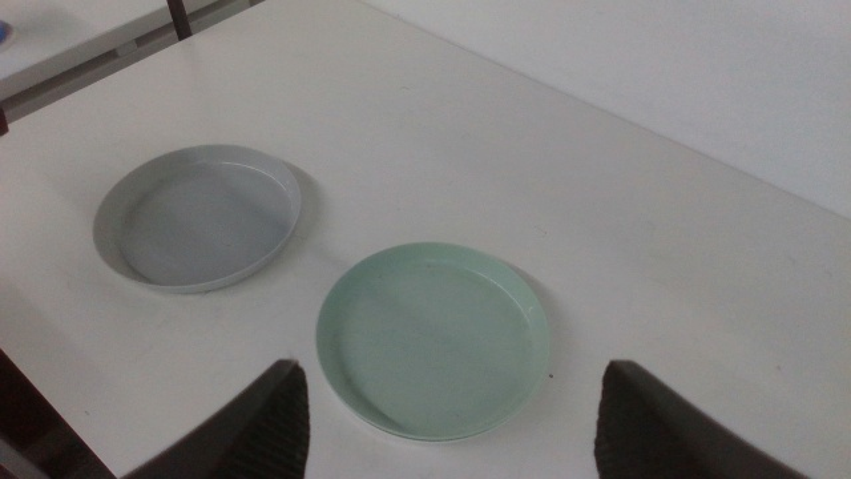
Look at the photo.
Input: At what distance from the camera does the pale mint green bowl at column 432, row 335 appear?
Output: 490 mm
